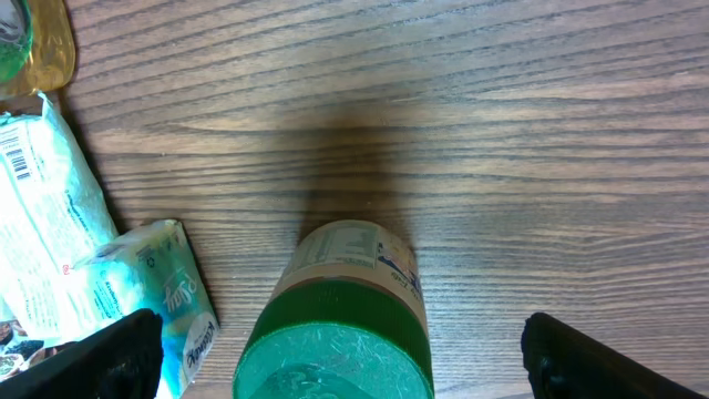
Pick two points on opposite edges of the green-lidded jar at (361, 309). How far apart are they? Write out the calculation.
True size ~ 5.6 cm
Endpoints: (264, 309), (423, 309)
Size in pixels = 423 - 264 = 159 px
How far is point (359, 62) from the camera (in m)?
0.16
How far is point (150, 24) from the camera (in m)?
0.16
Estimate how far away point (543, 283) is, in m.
0.18
